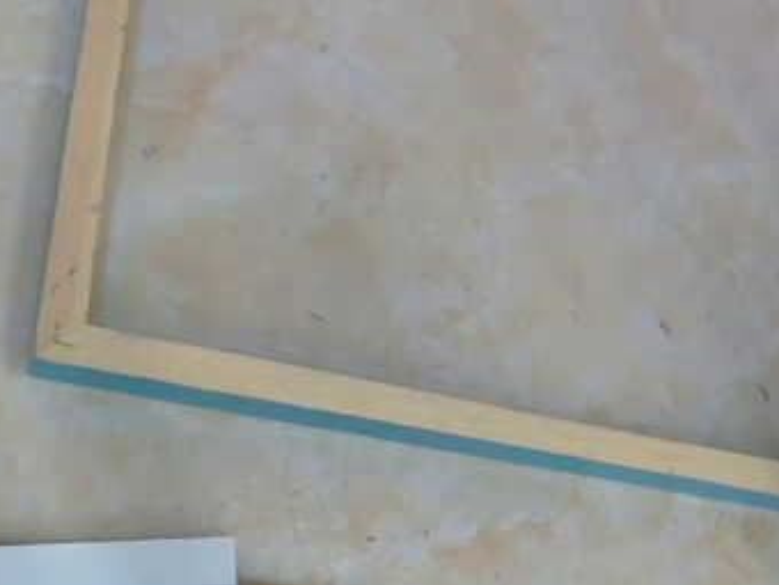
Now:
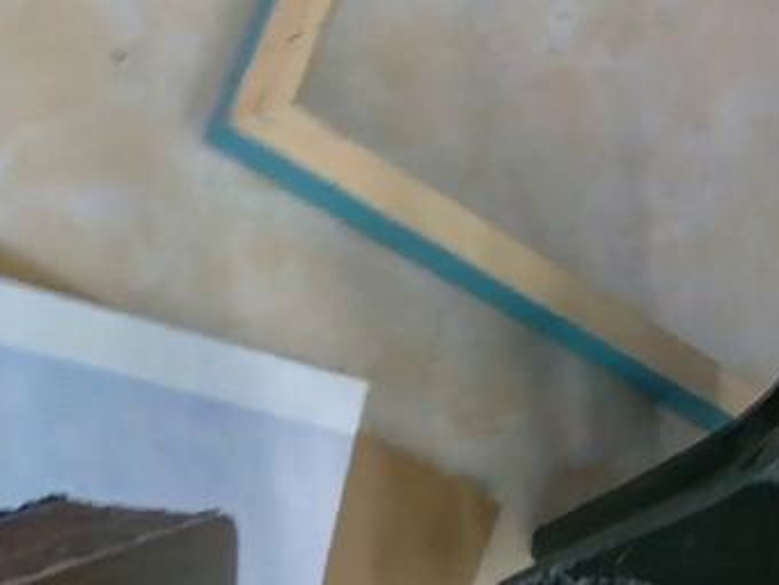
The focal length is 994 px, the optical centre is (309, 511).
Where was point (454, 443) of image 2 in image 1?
[335, 562]
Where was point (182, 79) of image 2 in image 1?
[5, 338]
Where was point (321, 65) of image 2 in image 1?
[107, 285]
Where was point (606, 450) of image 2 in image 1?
[479, 523]
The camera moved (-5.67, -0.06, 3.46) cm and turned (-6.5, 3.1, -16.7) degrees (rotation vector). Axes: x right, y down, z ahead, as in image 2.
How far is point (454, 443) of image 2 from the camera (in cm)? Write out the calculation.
Same point in image 1: (335, 562)
Lens distortion: small
With the camera's turn undone = (335, 562) rotated by (6.5, -3.1, 16.7) degrees = (282, 448)
Disparity in x = 282 − 454 = -172 px
Pixels from centre = 282 − 309 = -27 px
Depth = (focal length × move right − pixels from centre × move ahead) / disparity = (994 × (-5.67) − (-27) × 3.46) / (-172) = (-5635.98 − (-93.42)) / (-172) = -5542.56 / (-172) = 32.2 cm
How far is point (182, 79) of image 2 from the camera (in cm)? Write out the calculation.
Same point in image 1: (5, 338)
Lens distortion: small
With the camera's turn undone = (5, 338) rotated by (6.5, -3.1, 16.7) degrees = (18, 123)
Disparity in x = 18 − 182 = -164 px
Pixels from centre = 18 − 309 = -291 px
Depth = (focal length × move right − pixels from centre × move ahead) / disparity = (994 × (-5.67) − (-291) × 3.46) / (-164) = (-5635.98 − (-1006.86)) / (-164) = -4629.12 / (-164) = 28.2 cm
